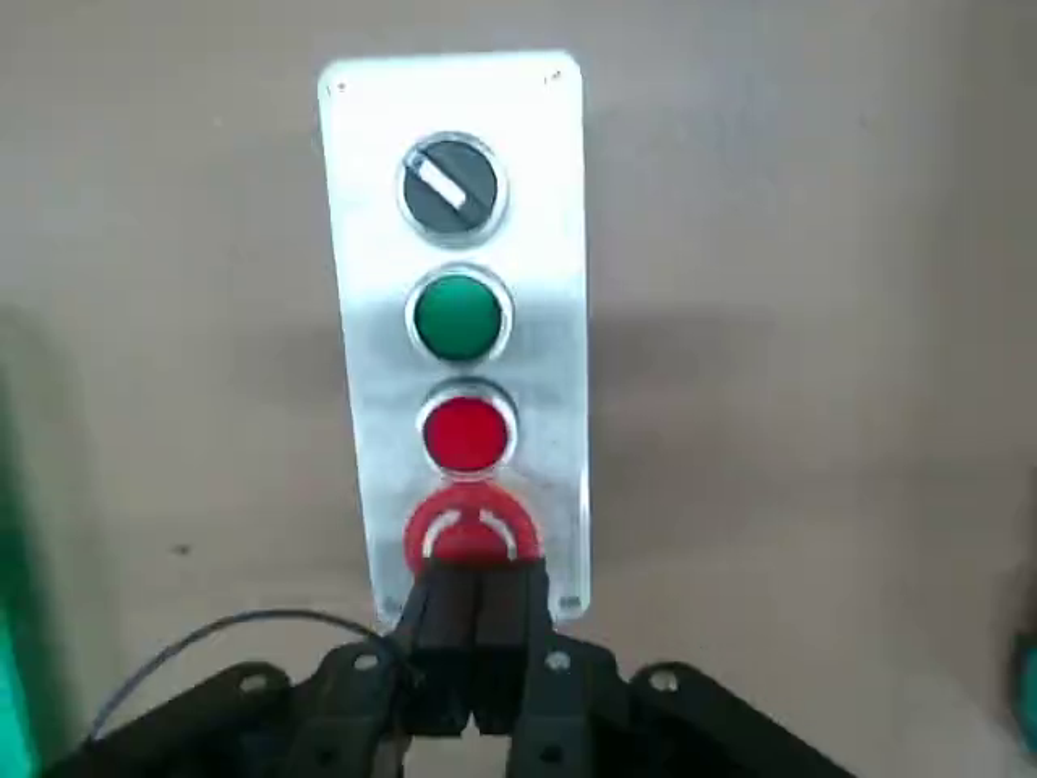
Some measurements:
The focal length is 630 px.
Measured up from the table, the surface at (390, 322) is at 7.1 cm.
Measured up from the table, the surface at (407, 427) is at 7.2 cm.
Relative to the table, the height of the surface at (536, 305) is 7.0 cm.
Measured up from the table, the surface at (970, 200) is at 0.0 cm.
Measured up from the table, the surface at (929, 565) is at 0.0 cm.
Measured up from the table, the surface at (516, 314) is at 7.0 cm.
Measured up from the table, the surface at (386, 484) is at 7.2 cm.
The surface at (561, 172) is 6.9 cm above the table.
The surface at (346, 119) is 6.9 cm above the table.
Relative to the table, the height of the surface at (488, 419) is 8.0 cm.
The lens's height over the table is 24.8 cm.
